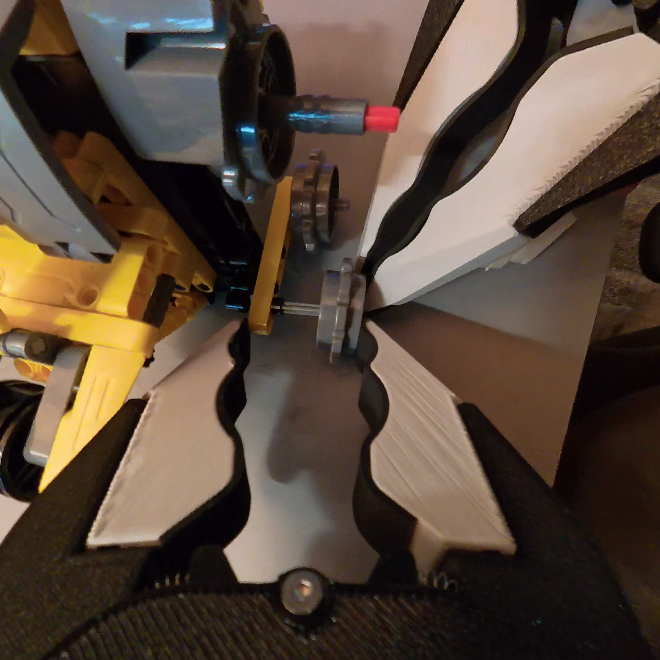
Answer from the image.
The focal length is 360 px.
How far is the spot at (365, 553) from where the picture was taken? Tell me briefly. The spot at (365, 553) is at a depth of 13.1 centimeters.
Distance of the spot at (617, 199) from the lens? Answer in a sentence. Along the camera's viewing axis, the spot at (617, 199) is 17.4 centimeters out.
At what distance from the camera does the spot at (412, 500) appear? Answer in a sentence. Along the camera's viewing axis, the spot at (412, 500) is 6.8 centimeters out.
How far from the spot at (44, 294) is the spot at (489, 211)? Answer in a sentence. In the real scene, the spot at (489, 211) and the spot at (44, 294) are separated by 12.5 centimeters, point to point.
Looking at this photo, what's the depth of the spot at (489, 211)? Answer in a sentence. From where the picture was taken, the spot at (489, 211) is about 11.1 centimeters away.
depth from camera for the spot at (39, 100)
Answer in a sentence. From the viewpoint of this photo, the spot at (39, 100) is 7.3 centimeters away.
